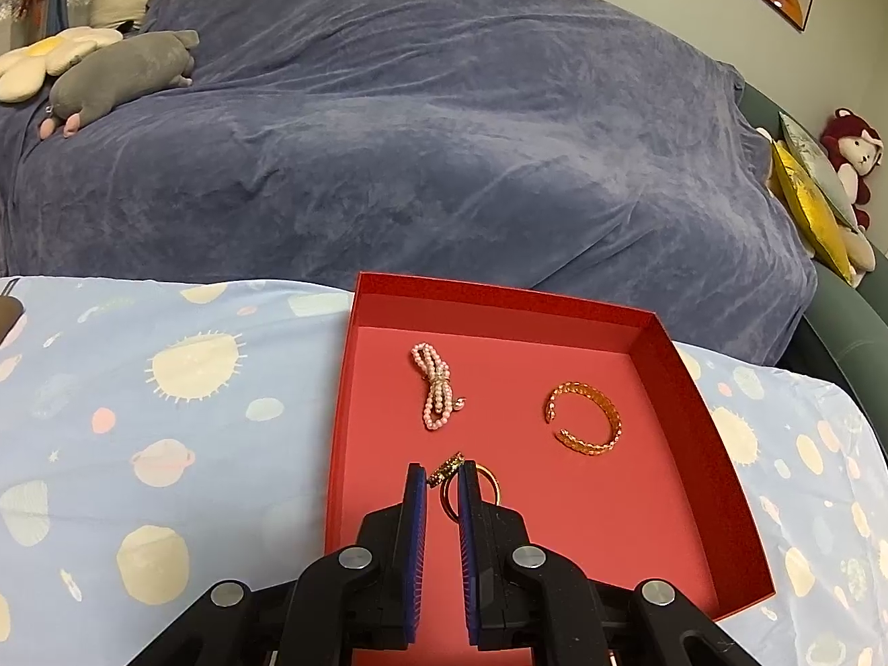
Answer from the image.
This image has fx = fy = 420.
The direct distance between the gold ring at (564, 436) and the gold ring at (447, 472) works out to 0.08 m.
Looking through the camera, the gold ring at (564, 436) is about 0.27 m away.
